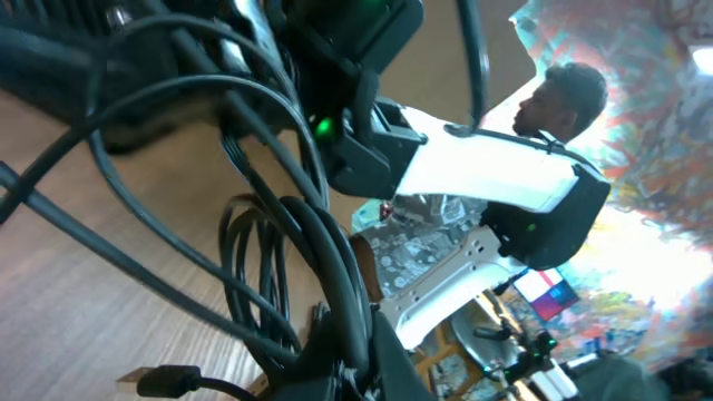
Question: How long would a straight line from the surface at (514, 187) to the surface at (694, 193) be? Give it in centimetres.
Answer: ~315.5 cm

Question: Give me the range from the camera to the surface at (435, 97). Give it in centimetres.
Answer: Approximately 86.7 cm.

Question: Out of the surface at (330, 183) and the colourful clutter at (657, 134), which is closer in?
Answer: The surface at (330, 183) is closest.

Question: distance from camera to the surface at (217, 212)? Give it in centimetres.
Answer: Roughly 60.9 cm from the viewpoint.

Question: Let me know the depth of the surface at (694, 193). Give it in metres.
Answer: Approximately 2.537 m.

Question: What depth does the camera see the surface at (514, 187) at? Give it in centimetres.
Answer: I'd say 32.9 cm.

